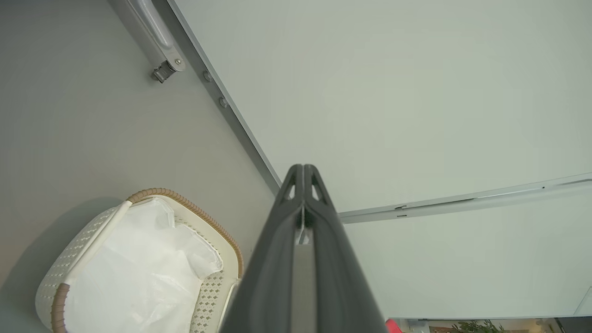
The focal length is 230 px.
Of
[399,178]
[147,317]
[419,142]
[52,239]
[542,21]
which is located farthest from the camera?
[399,178]

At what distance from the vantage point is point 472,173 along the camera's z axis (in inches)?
27.64

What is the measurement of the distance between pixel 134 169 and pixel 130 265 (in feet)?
0.644

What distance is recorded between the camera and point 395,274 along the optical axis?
1.113m

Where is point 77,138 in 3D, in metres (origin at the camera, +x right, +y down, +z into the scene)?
(-0.399, -0.038, 0.394)

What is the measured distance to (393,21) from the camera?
1.667 ft

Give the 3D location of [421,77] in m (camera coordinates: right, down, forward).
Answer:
(0.314, -0.205, 0.567)

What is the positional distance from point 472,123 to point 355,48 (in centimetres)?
38.1

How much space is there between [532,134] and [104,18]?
109.7 cm

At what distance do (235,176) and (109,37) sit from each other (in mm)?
482

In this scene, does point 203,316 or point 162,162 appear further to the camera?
point 162,162

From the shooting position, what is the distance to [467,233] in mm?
862

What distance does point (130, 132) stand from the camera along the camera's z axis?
0.483 metres

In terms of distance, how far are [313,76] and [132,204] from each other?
50.6 cm

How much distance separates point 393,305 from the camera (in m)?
1.309

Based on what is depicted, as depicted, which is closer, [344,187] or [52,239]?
[52,239]

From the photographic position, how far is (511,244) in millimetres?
852

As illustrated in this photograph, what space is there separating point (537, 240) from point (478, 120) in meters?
0.626

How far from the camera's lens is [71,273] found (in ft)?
0.788

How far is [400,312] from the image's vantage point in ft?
4.382

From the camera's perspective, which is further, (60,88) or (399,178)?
(399,178)

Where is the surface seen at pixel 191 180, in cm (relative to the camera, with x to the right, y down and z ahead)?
(-28.0, 5.7, 60.2)

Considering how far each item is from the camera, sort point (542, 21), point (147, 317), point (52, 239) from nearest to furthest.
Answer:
point (52, 239)
point (147, 317)
point (542, 21)
